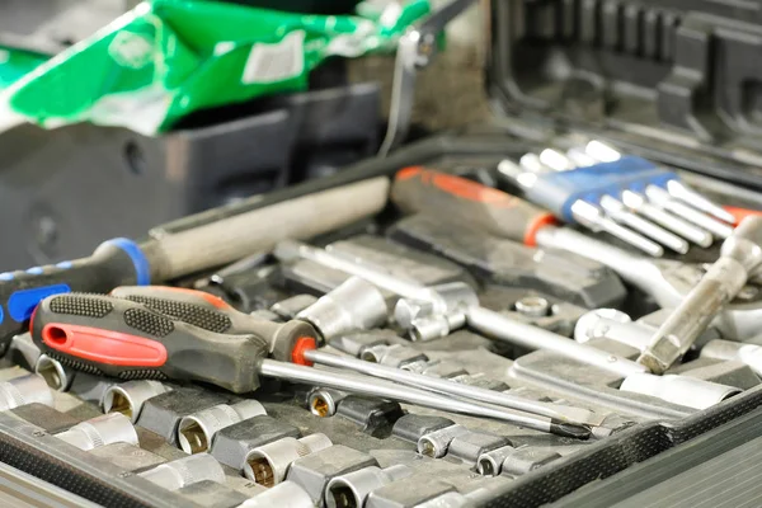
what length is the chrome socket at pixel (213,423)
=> 3 cm.
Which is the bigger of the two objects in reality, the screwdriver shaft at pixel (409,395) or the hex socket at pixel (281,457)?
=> The screwdriver shaft is the larger one.
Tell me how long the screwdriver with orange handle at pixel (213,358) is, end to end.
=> It's about 23 cm long.
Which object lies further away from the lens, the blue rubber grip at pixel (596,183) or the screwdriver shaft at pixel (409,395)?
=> I think the blue rubber grip.
